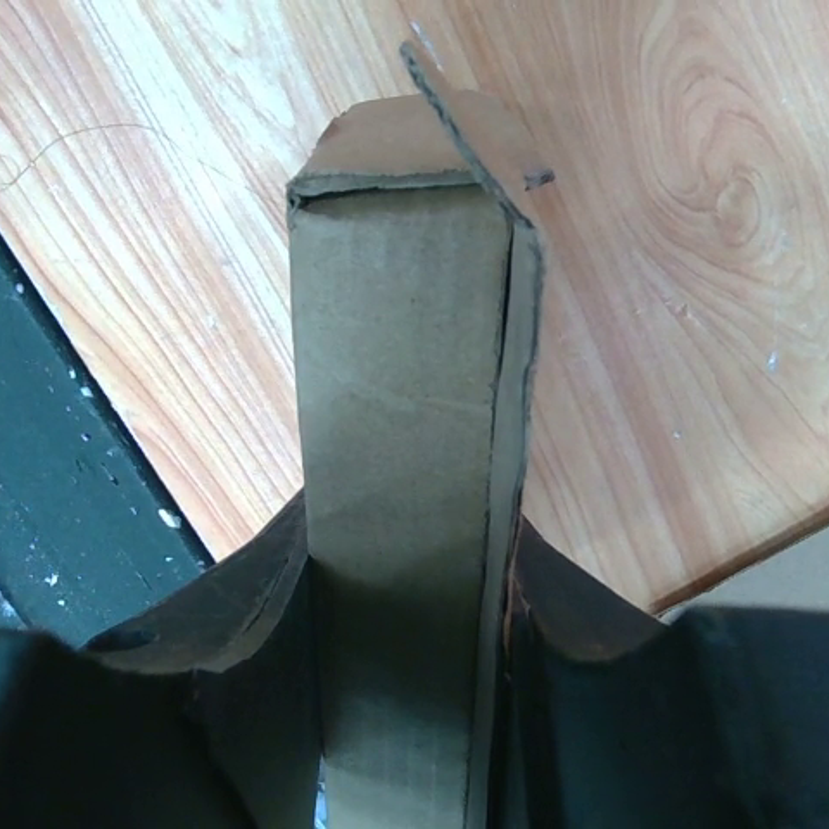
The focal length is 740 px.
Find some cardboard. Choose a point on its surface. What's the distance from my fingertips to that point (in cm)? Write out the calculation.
Where the fingertips would meet: at (368, 500), depth: about 14.9 cm
Cardboard: at (413, 237), depth: about 7.9 cm
Ahead = object depth - fingertip depth = 7.9 - 14.9 = -7.0 cm
Right of the fingertips: about 0.8 cm
Down from the fingertips: about -3.6 cm
Total distance = sqrt(ahead^2 + right^2 + down^2) = sqrt((-7.0)^2 + 0.8^2 + (-3.6)^2) = 7.9 cm
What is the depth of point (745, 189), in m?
0.170
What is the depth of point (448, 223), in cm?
7.8
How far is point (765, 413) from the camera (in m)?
0.187
